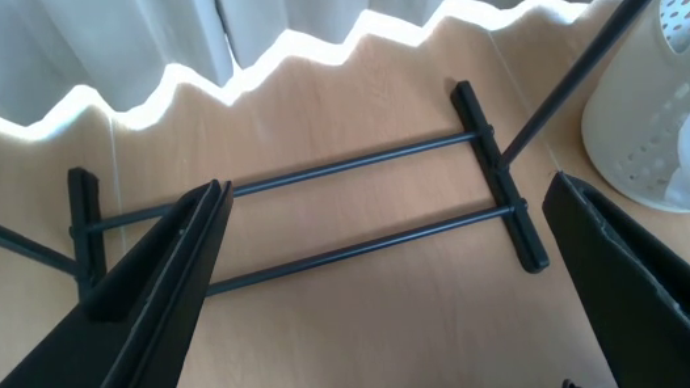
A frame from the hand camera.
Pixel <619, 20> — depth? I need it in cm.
about 47 cm

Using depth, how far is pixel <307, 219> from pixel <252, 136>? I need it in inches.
about 8 in

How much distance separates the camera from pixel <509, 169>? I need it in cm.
about 85 cm

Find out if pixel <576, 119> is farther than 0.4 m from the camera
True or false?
true

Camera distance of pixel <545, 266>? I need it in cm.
about 75 cm

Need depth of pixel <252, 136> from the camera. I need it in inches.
about 34 in

